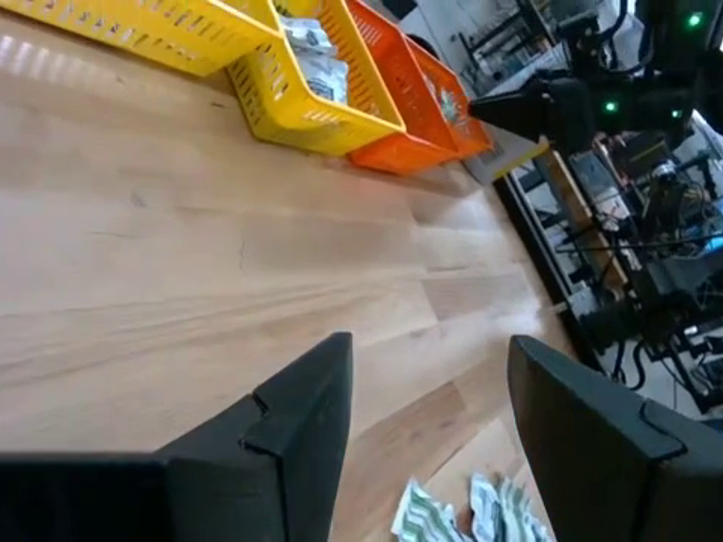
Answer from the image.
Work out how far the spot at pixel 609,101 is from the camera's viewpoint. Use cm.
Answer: approx. 44.8 cm
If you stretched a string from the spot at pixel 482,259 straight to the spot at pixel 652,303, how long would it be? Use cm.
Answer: approx. 26.1 cm
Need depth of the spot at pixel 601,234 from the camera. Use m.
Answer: approx. 1.665 m
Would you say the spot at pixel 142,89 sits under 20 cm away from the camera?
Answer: no
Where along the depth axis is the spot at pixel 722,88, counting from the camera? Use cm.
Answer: approx. 43.1 cm
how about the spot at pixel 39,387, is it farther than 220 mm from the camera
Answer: no
